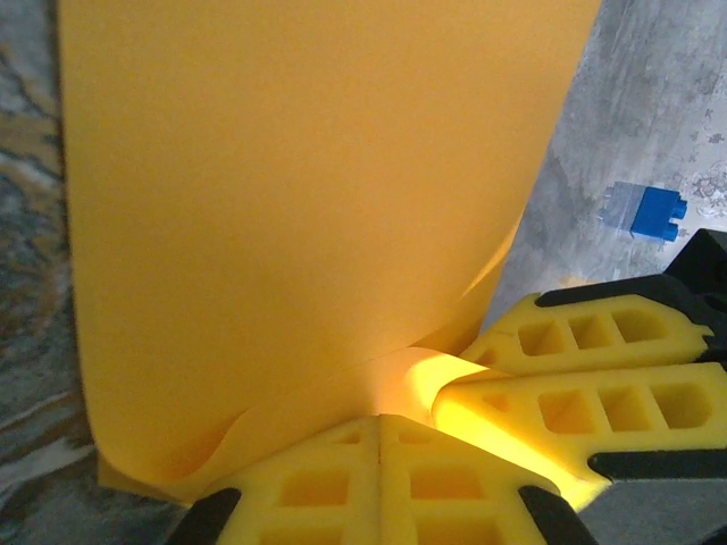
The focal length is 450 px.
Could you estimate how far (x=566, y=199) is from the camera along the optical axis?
0.16 m

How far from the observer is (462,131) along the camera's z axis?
8.7 centimetres

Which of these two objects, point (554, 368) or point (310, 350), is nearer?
point (310, 350)

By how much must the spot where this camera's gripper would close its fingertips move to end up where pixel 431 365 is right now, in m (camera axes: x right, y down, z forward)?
(0.013, -0.014, 0.010)

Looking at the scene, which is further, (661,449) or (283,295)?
(661,449)

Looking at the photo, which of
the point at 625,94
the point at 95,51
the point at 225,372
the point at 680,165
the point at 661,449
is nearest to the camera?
the point at 95,51

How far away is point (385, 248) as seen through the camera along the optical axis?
7.9cm

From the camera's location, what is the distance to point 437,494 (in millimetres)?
72

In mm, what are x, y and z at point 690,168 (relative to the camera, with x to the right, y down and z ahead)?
(393, -128, 540)

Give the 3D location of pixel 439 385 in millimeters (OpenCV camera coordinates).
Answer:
(17, 27, 108)

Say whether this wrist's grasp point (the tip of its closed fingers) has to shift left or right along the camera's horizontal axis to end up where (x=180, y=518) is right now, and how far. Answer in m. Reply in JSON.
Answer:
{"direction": "left", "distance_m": 0.028}

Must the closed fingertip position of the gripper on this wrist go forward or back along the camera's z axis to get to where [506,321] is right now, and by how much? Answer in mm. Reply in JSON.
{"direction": "forward", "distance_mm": 26}

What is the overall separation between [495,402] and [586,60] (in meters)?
0.11

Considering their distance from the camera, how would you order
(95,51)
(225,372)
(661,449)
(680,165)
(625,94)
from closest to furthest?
(95,51) < (225,372) < (661,449) < (625,94) < (680,165)

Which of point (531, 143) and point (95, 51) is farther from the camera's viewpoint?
point (531, 143)

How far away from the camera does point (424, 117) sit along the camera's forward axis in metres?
0.08

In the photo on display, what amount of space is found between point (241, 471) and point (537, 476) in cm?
4.4

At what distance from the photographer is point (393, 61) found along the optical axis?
66 mm

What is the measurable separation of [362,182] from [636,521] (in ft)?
0.30

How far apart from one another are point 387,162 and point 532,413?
62mm

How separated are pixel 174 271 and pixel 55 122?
0.02 metres

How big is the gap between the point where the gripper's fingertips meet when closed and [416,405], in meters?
0.02

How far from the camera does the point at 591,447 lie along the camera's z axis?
0.289 feet

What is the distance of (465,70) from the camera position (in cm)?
8.2

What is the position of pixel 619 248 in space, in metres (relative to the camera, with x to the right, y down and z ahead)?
(0.163, -0.016, 0.287)

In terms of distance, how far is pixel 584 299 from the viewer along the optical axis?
118 millimetres

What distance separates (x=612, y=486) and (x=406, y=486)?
0.155ft
